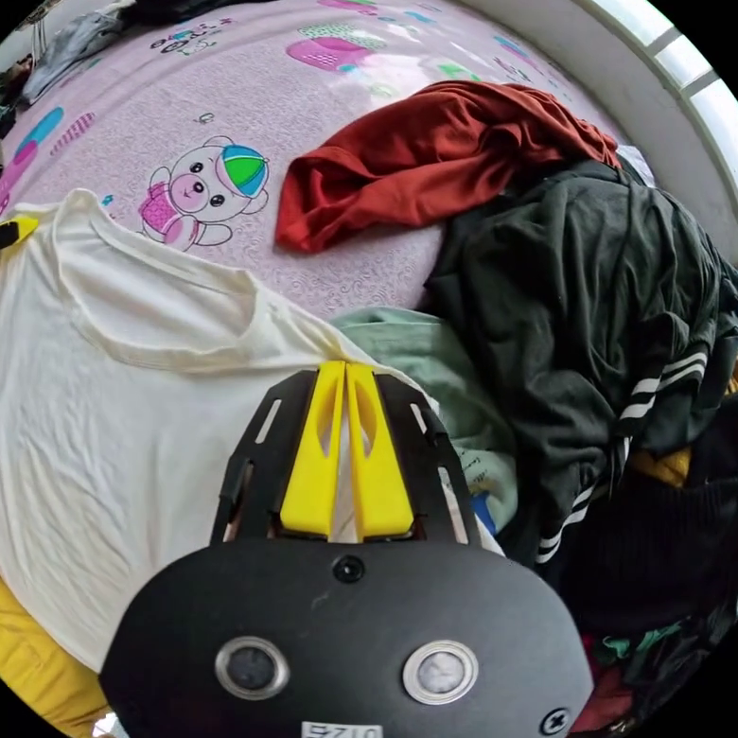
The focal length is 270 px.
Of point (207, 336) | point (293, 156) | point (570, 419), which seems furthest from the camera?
point (293, 156)

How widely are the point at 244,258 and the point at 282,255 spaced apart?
30mm

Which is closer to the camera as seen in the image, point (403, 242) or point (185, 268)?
point (185, 268)

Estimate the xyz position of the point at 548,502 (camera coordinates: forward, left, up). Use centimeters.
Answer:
(13.5, -11.5, -8.4)

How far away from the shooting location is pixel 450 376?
186 millimetres

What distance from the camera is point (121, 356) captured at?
0.485 ft

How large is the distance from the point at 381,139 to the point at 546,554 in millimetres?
353

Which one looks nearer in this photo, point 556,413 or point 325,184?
point 556,413

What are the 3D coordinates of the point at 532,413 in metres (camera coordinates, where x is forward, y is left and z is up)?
(0.144, -0.099, -0.027)

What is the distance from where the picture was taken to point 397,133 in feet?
0.574

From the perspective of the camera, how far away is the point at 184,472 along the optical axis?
0.154 metres

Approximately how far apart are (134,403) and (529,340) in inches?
11.15

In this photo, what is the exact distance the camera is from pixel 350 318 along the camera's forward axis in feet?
0.602

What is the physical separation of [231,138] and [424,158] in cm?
19.0

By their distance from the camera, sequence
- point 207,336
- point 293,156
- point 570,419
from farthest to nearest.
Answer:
1. point 293,156
2. point 207,336
3. point 570,419

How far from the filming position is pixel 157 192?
0.528 feet

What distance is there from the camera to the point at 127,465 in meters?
0.145

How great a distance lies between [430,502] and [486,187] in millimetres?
291

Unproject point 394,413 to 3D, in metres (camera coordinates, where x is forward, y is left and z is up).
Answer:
(0.091, -0.009, -0.015)

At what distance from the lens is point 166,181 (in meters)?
0.163

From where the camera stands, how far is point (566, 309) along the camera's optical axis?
158 mm

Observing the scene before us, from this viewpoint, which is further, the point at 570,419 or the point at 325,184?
the point at 325,184

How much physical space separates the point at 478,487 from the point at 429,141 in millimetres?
267
